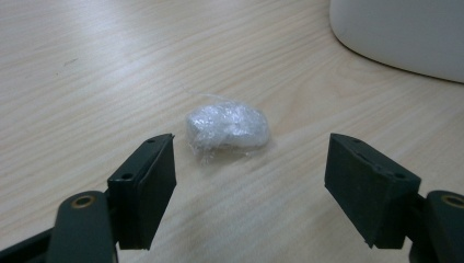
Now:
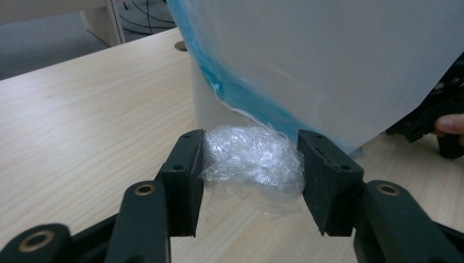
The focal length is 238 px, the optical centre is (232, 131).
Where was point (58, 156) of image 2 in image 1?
[155, 30]
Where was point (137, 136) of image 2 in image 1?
[246, 18]
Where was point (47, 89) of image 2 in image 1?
out of view
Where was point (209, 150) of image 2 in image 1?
moved
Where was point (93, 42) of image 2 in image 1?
out of view
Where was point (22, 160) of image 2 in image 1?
[118, 31]
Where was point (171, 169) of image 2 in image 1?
on the gripper
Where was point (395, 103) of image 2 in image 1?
moved
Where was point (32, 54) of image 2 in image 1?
out of view
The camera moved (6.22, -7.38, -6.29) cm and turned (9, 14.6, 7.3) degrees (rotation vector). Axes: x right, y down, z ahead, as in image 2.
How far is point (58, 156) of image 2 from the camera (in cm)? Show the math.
In image 1: (155, 30)
Lens distortion: small
With the camera's turn undone = (155, 30) rotated by (-9, -14.6, -7.3) degrees = (75, 77)
Parallax in y = 77 - 156 = -79 px
Pixels from centre = 77 - 131 = -54 px
Depth = (focal length * move down - pixels from centre * move ahead) / parallax = (238 * (-7.38) - (-54) * (-6.29)) / (-79) = (-1756.44 - 339.66) / (-79) = -2096.1 / (-79) = 26.5 cm
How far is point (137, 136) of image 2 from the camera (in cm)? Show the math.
In image 1: (246, 18)
Lens distortion: small
With the camera's turn undone = (246, 18) rotated by (-9, -14.6, -7.3) degrees = (174, 62)
Parallax in y = 62 - 136 = -74 px
Pixels from centre = 62 - 131 = -69 px
Depth = (focal length * move down - pixels from centre * move ahead) / parallax = (238 * (-7.38) - (-69) * (-6.29)) / (-74) = (-1756.44 - 434.01) / (-74) = -2190.45 / (-74) = 29.6 cm
